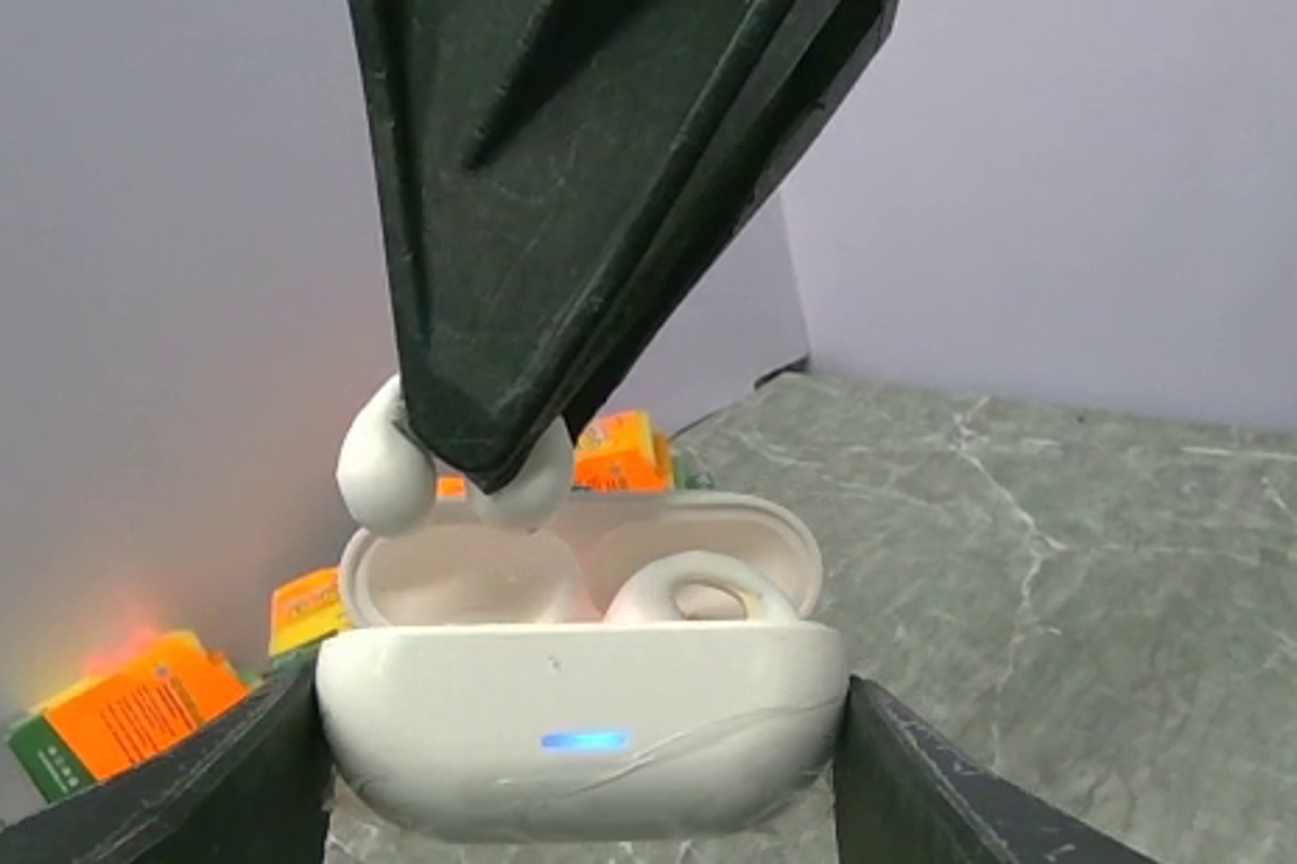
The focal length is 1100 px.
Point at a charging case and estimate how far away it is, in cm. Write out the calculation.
Location: (490, 714)
Edges: (320, 666), (845, 666)
Apparent span = 845 - 320 = 525 px
True span ≈ 6.4 cm
Distance = focal length · true span / apparent span = 1100 · 6.4 / 525 = 13.4 cm
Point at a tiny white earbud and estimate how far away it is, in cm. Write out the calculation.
Location: (384, 471)
Edges: (361, 416), (408, 529)
Apparent span = √((408 - 361)² + (529 - 416)²) = 122 px
True span ≈ 1.5 cm
Distance = focal length · true span / apparent span = 1100 · 1.5 / 122 = 13.5 cm
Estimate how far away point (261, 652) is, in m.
0.811
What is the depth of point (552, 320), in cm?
12.6
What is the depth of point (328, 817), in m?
0.136
